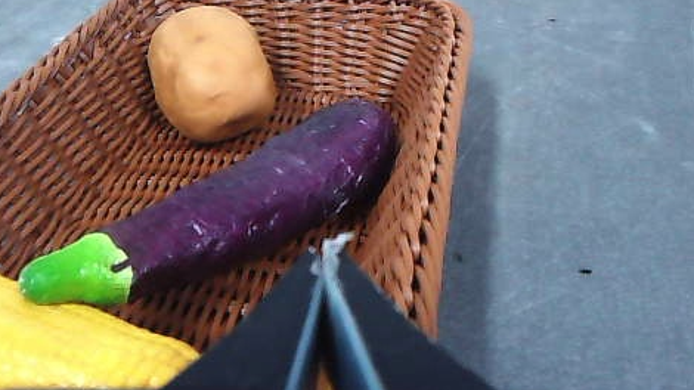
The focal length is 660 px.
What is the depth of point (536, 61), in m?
0.43
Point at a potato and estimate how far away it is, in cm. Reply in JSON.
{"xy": [210, 71], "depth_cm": 29.9}
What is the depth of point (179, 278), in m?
0.23
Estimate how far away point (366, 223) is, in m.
0.29
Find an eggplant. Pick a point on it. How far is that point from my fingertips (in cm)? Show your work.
Where the fingertips would meet: at (331, 263), depth ≈ 13.4 cm
Eggplant: at (325, 167), depth ≈ 26.7 cm
Ahead = object depth - fingertip depth = 26.7 - 13.4 = 13.3 cm
Right of the fingertips ≈ -0.3 cm
Down from the fingertips ≈ -1.3 cm
Distance = sqrt(ahead^2 + right^2 + down^2) = sqrt(13.3^2 + (-0.3)^2 + (-1.3)^2) = 13.4 cm
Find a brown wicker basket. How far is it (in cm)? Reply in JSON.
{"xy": [73, 151], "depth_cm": 30.4}
